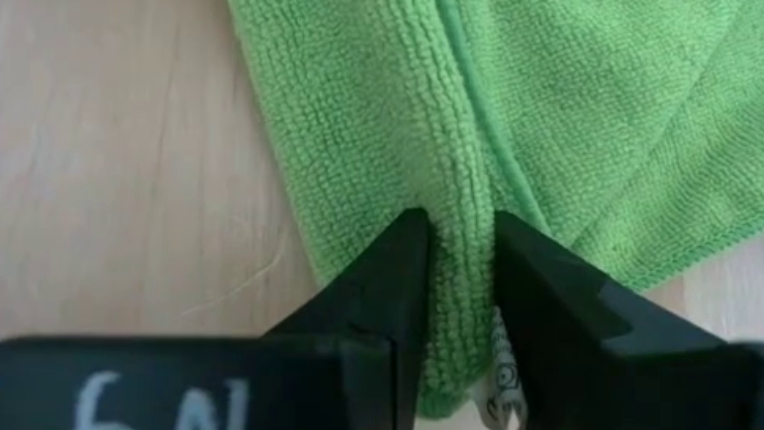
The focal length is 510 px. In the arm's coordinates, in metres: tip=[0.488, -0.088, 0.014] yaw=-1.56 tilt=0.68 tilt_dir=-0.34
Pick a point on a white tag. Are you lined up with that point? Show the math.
White tag: at (500, 385)
Spot straight below the gripper: (458, 244)
Error right in the picture ~ 0.002 m
Error up in the picture ~ -0.026 m
Picture right, in the arm's axes = (cos(yaw), sin(yaw)) = (cos(-1.56), sin(-1.56)) = (0.011, -1.000)
Picture up, in the arm's axes = (-sin(yaw), cos(yaw)) = (1.000, 0.011)
Move = error right * picture right + error up * picture up = 0.002 * (0.011, -1.000) + (-0.026) * (1.000, 0.011) = (-0.026, -0.002) m
Target = tip + move = (0.488, -0.088) + (-0.026, -0.002) = (0.462, -0.090) m
Length of the move = sqrt((-0.026)**2 + (-0.002)**2) = 0.026 m
Lined up (within 0.02 m)? 0.026 >= 0.02, so no
